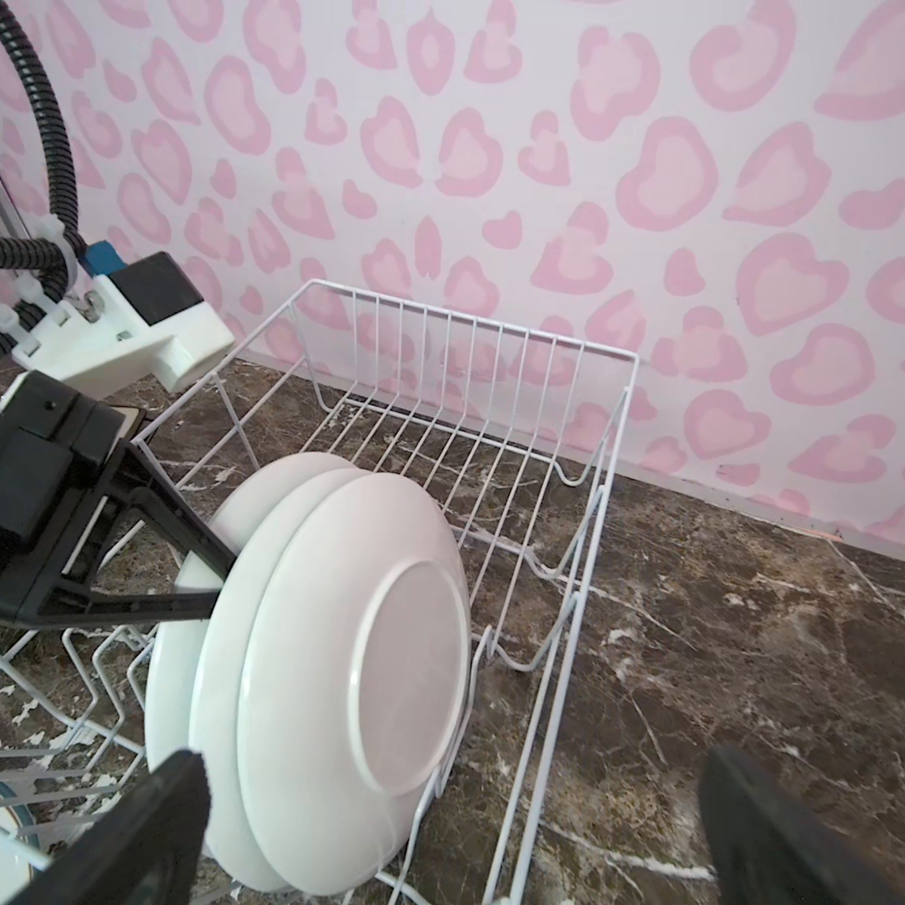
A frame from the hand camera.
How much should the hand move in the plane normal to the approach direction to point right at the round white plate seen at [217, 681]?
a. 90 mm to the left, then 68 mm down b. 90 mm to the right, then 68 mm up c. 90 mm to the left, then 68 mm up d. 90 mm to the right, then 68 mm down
a.
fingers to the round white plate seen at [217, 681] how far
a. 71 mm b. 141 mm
b.
